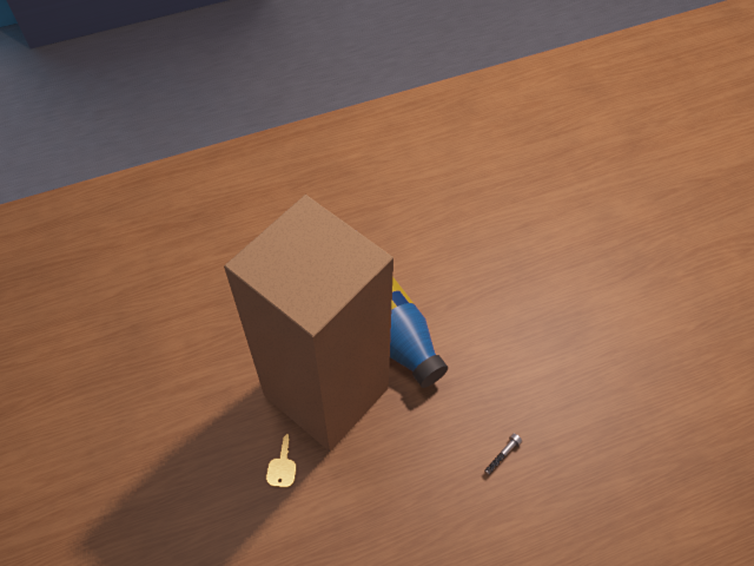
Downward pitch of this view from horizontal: 59°
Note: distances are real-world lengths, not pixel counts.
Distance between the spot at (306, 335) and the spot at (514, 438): 263 millimeters
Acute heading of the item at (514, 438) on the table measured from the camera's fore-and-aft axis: 43°
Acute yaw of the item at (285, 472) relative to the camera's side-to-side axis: 84°
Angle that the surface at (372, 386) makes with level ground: 90°
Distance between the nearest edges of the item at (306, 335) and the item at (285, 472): 12 millimeters
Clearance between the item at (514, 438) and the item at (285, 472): 161 millimeters
